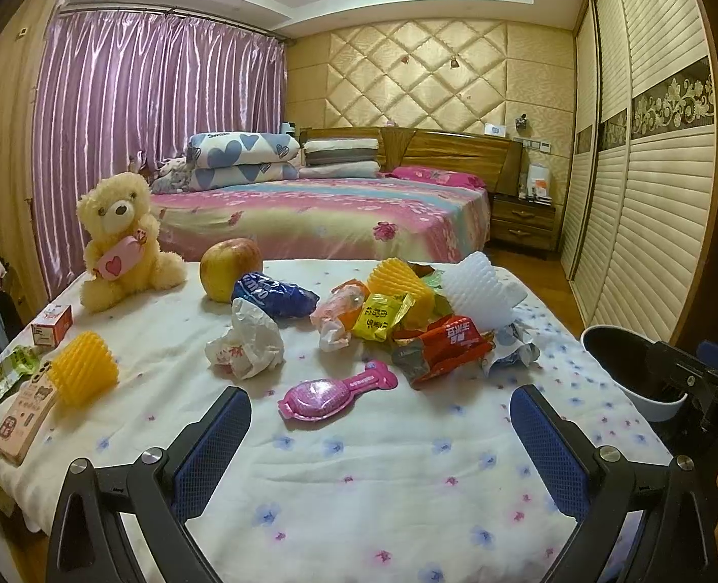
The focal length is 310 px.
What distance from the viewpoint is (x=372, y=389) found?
26.0 centimetres

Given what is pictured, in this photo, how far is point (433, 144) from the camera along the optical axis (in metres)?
2.45

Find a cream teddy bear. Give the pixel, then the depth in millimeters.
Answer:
(121,245), 364 millimeters

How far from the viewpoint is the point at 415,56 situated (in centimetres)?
228.8

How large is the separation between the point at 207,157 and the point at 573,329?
2.10m

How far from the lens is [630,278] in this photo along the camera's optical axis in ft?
2.67

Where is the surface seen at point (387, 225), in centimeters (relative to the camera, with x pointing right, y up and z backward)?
(7.3, 17.6, -81.6)

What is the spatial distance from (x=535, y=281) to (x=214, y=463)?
2056 millimetres

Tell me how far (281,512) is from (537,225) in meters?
2.50

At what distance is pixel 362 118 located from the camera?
109.34 inches

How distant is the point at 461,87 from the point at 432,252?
2325 mm

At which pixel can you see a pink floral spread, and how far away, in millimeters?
(327, 209), 916 millimeters

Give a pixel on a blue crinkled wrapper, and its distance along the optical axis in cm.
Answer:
[276,297], 34.9 cm

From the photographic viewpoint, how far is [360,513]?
0.15 metres

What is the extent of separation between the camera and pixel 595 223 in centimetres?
136.8

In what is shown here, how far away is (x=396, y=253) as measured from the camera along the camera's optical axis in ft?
2.59

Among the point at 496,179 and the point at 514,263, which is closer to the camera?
the point at 514,263

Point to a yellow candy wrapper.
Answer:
(378,317)

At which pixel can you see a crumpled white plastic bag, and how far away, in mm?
(248, 342), 255 mm

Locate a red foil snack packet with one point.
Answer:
(446, 345)

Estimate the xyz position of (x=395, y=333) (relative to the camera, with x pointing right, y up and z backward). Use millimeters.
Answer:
(35, -40, -296)

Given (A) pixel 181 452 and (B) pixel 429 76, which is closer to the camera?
(A) pixel 181 452

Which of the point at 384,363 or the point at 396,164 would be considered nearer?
the point at 384,363
